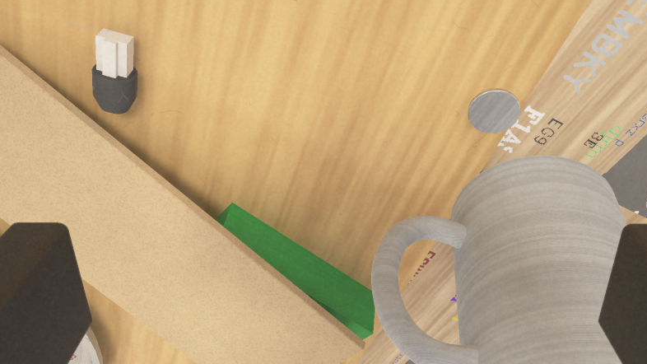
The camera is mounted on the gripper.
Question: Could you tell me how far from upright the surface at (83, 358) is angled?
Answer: Roughly 67 deg.

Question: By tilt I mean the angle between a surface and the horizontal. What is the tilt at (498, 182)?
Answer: Roughly 90 deg.

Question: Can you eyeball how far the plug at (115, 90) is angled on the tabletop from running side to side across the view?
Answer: Roughly 77 deg.

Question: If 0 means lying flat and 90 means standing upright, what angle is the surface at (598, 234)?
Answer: Roughly 90 deg.

